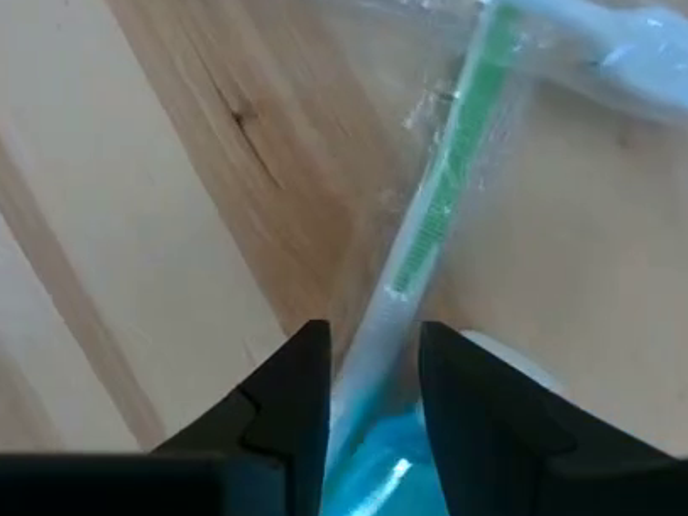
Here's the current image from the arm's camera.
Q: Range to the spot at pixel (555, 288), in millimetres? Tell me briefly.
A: The spot at pixel (555, 288) has a depth from the camera of 122 mm.
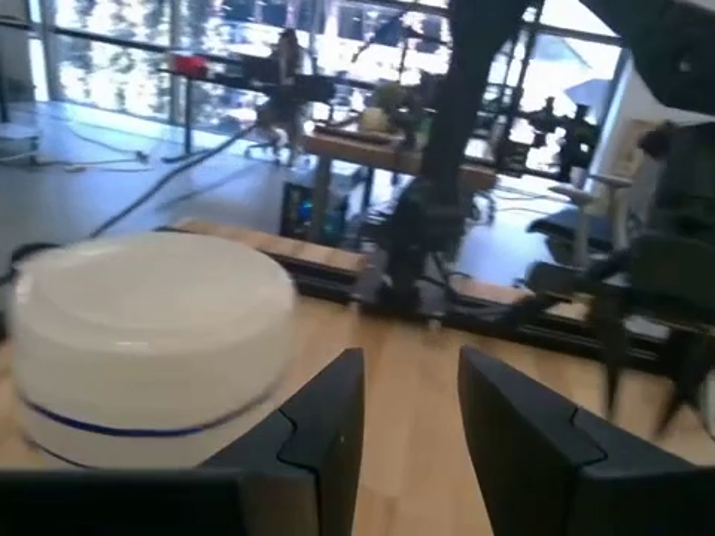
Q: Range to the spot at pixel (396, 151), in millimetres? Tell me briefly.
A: The spot at pixel (396, 151) has a depth from the camera of 1836 mm.
